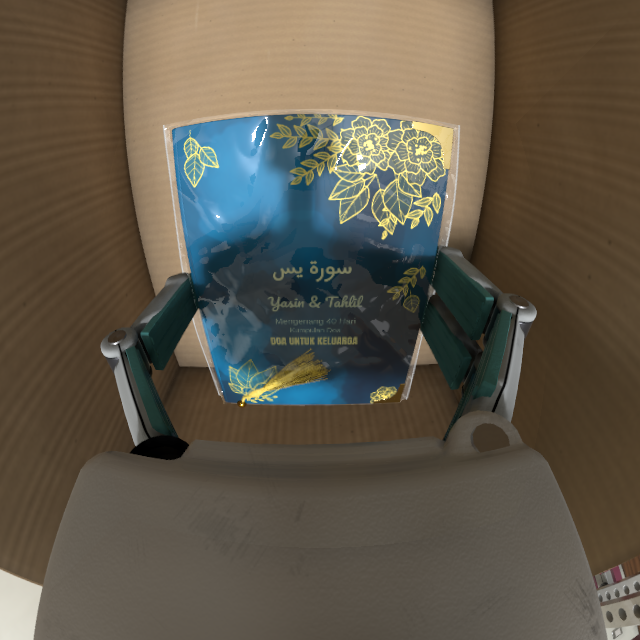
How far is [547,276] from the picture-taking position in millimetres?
128

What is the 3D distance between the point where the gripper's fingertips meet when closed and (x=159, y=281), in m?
0.16

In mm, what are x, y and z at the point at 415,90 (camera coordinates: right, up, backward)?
(64, 155, -145)

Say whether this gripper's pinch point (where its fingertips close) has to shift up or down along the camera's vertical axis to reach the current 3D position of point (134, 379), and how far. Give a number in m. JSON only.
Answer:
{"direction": "down", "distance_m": 0.030}

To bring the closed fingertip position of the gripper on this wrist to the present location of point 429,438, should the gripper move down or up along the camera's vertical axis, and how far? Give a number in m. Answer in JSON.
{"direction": "down", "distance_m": 0.034}

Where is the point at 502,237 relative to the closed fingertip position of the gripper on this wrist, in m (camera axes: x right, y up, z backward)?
(0.132, 0.045, -0.040)

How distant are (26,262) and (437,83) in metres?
0.27

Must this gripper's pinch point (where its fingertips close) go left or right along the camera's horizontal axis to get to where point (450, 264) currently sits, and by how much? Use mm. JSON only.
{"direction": "right", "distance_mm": 56}

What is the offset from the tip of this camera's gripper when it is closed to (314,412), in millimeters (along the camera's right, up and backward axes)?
(-1, -91, -106)

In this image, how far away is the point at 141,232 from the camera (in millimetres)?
196

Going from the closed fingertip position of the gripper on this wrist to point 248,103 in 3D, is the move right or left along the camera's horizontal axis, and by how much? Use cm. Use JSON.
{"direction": "left", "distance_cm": 4.3}

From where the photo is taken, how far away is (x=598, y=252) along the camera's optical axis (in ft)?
0.29

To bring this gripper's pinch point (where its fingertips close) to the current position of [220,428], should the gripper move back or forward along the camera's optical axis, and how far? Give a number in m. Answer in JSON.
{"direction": "forward", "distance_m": 0.088}

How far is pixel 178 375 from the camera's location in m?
0.27

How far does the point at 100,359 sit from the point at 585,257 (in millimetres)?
284

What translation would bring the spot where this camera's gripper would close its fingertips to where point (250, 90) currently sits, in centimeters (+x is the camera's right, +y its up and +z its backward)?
(-4.2, 13.7, -1.5)

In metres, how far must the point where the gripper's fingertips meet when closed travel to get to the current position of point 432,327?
0.06

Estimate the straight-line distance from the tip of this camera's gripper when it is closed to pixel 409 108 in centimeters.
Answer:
14.7

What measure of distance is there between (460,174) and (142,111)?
0.24 meters

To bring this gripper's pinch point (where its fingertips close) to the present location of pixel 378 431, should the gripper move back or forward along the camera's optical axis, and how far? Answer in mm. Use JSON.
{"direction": "forward", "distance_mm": 89}
